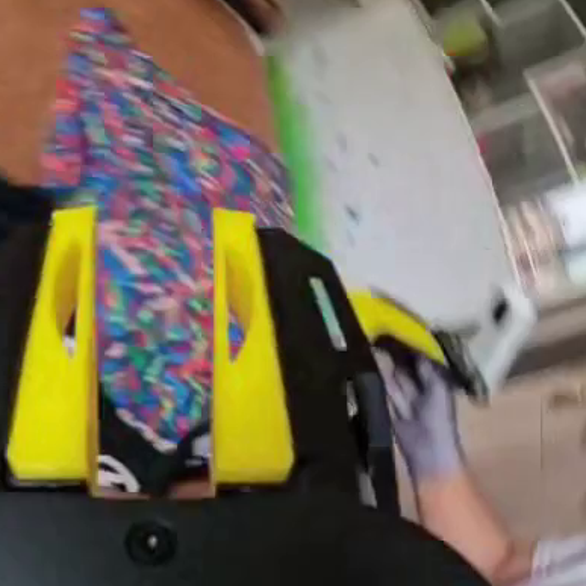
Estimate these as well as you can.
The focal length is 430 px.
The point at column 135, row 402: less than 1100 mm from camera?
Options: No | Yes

Yes

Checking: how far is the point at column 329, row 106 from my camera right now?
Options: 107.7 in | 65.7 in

107.7 in

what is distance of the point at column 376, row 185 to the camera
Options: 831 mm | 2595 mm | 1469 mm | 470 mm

2595 mm

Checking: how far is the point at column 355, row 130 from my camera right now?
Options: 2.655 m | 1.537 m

2.655 m

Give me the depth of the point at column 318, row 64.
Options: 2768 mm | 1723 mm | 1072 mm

2768 mm

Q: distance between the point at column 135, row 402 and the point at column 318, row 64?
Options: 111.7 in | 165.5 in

111.7 in

